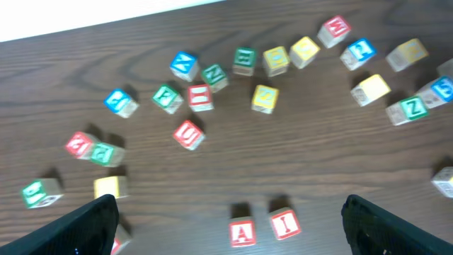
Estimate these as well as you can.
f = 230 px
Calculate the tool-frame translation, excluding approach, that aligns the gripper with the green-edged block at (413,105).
The in-plane displacement from the gripper axis to the green-edged block at (413,105) amounts to 253 mm to the right and 38 mm down.
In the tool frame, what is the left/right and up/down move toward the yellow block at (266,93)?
In the tool frame, pointing the fingers straight at the yellow block at (266,93) calls for a shift of 54 mm to the right and 28 mm down.
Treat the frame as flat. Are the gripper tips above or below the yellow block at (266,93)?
In the frame, the gripper tips are below the yellow block at (266,93).
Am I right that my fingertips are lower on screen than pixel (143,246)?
No.
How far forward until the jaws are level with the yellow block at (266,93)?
Estimated 244 mm.
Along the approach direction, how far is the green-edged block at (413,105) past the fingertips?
Something like 223 mm.
